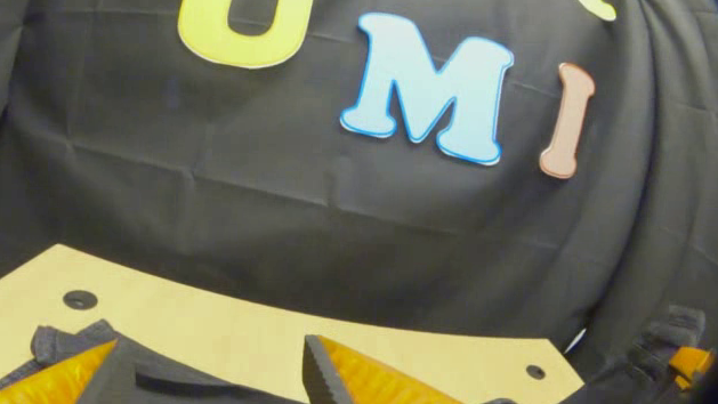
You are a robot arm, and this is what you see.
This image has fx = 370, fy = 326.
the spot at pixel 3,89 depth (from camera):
0.731 meters
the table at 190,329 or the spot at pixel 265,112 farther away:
The spot at pixel 265,112
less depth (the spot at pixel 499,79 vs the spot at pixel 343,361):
The spot at pixel 343,361
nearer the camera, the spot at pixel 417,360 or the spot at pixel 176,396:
The spot at pixel 176,396
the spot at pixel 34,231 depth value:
0.857 meters
